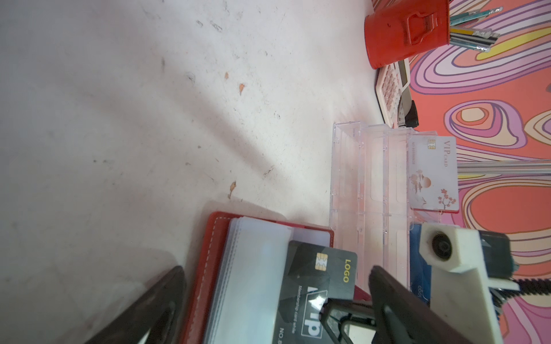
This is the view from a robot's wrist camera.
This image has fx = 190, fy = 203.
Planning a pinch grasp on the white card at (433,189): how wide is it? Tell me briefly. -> 0.064 metres
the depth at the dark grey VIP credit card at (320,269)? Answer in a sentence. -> Its depth is about 0.143 metres.
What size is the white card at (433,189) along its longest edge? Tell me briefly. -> Approximately 0.092 metres.
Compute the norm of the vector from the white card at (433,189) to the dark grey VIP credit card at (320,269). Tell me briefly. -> Roughly 0.214 metres.
